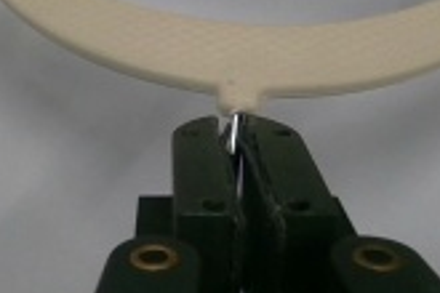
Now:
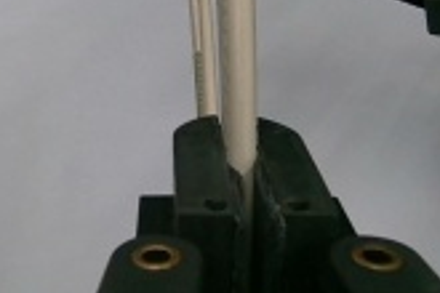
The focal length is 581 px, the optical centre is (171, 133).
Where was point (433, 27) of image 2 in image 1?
moved
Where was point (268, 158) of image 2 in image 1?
on the gripper
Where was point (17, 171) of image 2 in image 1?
out of view
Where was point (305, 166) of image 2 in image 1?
on the gripper
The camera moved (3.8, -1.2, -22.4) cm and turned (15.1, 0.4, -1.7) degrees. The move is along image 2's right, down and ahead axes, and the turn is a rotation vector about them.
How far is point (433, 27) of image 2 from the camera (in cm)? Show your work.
Match in image 1: it moved, so can't triangulate
Estimated depth ≈ 29.5 cm
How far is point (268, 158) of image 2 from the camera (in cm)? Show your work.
Match in image 1: it moves with the camera, so can't triangulate
Estimated depth ≈ 9.3 cm
